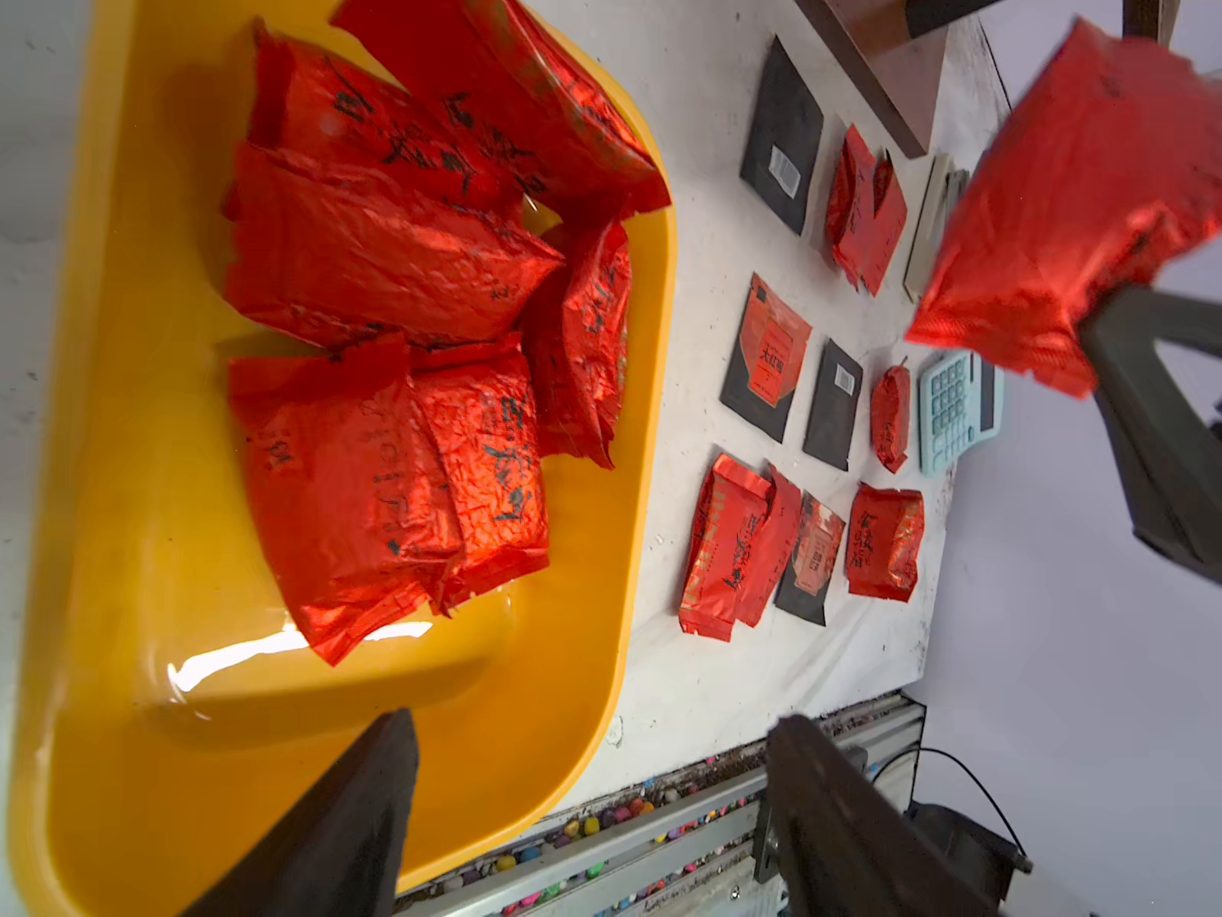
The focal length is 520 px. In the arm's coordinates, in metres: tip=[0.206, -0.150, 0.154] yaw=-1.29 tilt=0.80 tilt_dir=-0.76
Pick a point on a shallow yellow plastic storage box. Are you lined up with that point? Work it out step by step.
Shallow yellow plastic storage box: at (117, 476)
Where the gripper would land if lowered vertically: (390, 588)
Error right in the picture: about -0.066 m
Error up in the picture: about 0.040 m
Picture right, in the arm's axes = (cos(yaw), sin(yaw)) = (cos(-1.29), sin(-1.29)) = (0.277, -0.961)
Picture up, in the arm's axes = (-sin(yaw), cos(yaw)) = (0.961, 0.277)
Move = error right * picture right + error up * picture up = -0.066 * (0.277, -0.961) + 0.040 * (0.961, 0.277) = (0.020, 0.075) m
Target = tip + move = (0.206, -0.150) + (0.020, 0.075) = (0.226, -0.075) m
Distance to move = sqrt(0.020^2 + 0.075^2) = 0.078 m
Lined up (within 0.02 m)? 0.078 >= 0.02, so no
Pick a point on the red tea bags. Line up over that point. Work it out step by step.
Red tea bags: at (370, 262)
Where the gripper would land if lowered vertically: (390, 588)
Error right in the picture: about -0.008 m
Error up in the picture: about 0.096 m
Picture right, in the arm's axes = (cos(yaw), sin(yaw)) = (cos(-1.29), sin(-1.29)) = (0.277, -0.961)
Picture up, in the arm's axes = (-sin(yaw), cos(yaw)) = (0.961, 0.277)
Move = error right * picture right + error up * picture up = -0.008 * (0.277, -0.961) + 0.096 * (0.961, 0.277) = (0.090, 0.034) m
Target = tip + move = (0.206, -0.150) + (0.090, 0.034) = (0.296, -0.116) m
Distance to move = sqrt(0.090^2 + 0.034^2) = 0.096 m
Lined up before moving (within 0.02 m)? 0.096 >= 0.02, so no
